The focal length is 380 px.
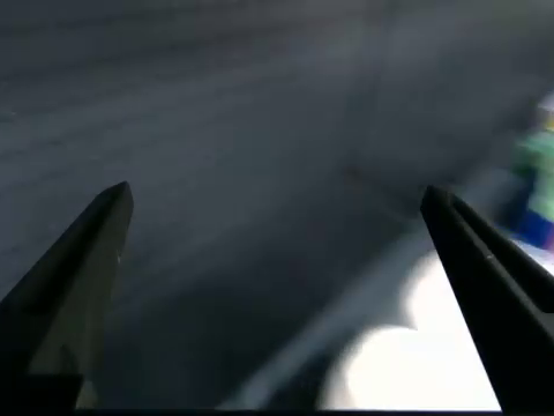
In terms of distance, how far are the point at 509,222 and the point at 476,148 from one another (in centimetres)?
24.1

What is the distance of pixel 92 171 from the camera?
1.032 feet

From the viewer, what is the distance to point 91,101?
0.291 metres

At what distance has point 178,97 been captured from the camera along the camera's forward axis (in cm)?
34.8

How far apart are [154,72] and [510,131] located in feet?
2.514

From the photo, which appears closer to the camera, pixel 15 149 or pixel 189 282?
pixel 15 149

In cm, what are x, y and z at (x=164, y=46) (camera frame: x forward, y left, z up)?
(31.9, 9.6, 13.8)

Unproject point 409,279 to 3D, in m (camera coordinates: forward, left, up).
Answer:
(0.433, -0.147, -0.080)

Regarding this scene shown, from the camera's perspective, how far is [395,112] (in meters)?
0.676

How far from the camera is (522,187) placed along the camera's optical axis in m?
0.597

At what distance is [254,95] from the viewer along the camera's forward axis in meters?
0.418

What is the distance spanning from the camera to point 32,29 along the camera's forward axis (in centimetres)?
24.4

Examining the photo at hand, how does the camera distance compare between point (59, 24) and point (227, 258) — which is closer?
point (59, 24)

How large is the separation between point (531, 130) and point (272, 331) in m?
0.747

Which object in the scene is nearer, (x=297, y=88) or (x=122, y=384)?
(x=122, y=384)

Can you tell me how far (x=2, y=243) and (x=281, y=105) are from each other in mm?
317

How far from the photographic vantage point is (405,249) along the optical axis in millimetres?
472

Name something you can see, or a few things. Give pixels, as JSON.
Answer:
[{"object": "white pack", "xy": [413, 358]}]
